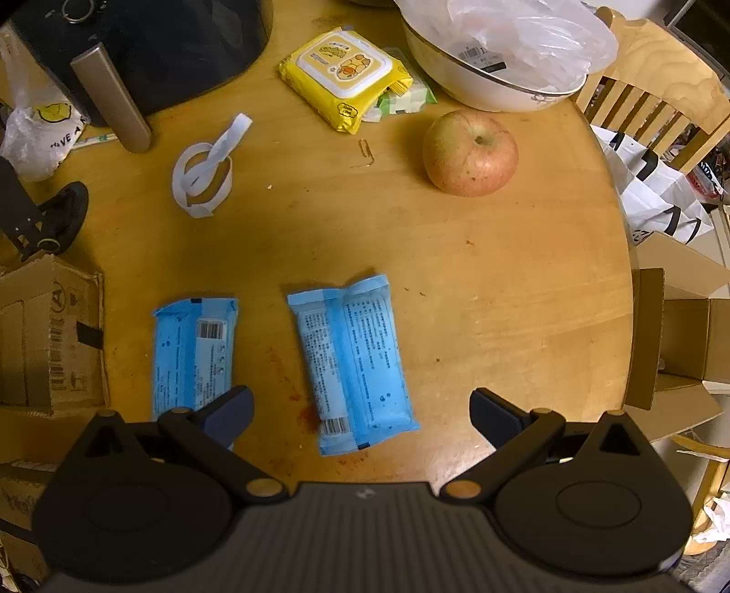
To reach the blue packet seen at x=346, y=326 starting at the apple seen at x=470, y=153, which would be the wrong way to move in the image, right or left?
Right
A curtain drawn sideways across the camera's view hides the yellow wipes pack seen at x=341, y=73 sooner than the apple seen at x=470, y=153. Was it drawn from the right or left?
Left
